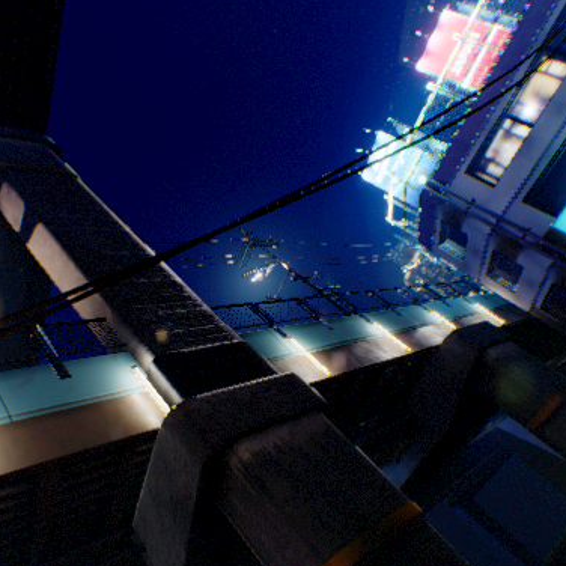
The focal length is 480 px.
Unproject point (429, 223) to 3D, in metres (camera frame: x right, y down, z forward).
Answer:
(7.61, -2.87, 27.03)

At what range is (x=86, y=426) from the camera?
9.11 metres

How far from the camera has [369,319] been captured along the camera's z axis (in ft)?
64.2

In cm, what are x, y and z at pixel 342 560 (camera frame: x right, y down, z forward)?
(103, 486, 793)

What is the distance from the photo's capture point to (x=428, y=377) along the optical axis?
67.2 feet

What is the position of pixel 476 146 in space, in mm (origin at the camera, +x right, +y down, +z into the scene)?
(8804, -6032, 24401)

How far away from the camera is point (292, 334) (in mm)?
15977

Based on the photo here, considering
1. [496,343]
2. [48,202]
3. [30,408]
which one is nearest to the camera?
[30,408]

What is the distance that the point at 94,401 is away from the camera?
9.80m

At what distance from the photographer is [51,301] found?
307cm

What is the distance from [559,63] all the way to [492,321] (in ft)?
38.0

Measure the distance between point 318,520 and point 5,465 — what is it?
5688mm

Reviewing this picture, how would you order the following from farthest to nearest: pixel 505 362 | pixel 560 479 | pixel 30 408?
pixel 560 479, pixel 505 362, pixel 30 408

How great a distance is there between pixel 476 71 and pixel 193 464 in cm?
2452

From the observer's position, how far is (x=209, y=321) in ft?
43.7

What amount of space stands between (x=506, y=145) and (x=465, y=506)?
51.5 metres

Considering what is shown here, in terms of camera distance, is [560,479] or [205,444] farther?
[560,479]

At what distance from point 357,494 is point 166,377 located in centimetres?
484

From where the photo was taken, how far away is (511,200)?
23.4 meters

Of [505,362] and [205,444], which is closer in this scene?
[205,444]

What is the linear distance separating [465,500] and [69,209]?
61.6 metres

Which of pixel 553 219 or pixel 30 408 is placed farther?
pixel 553 219

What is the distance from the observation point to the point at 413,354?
62.0 feet
